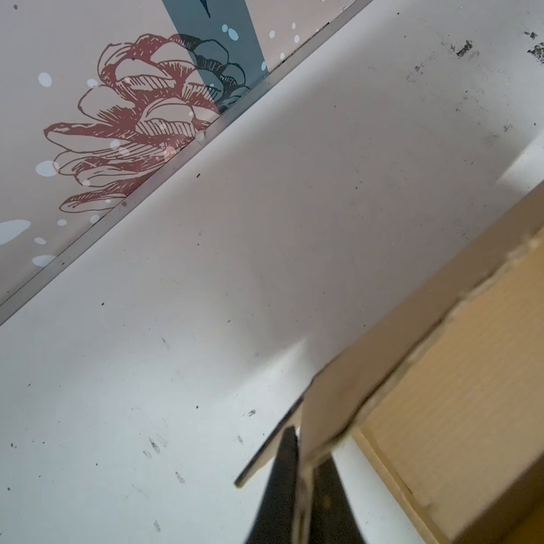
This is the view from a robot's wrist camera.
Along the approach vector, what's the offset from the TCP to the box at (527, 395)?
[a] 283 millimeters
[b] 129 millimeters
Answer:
[b] 129 millimeters
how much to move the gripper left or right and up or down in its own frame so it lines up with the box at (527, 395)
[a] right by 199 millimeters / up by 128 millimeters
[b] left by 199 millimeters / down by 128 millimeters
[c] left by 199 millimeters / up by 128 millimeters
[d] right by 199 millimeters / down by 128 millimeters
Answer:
[d] right by 199 millimeters / down by 128 millimeters
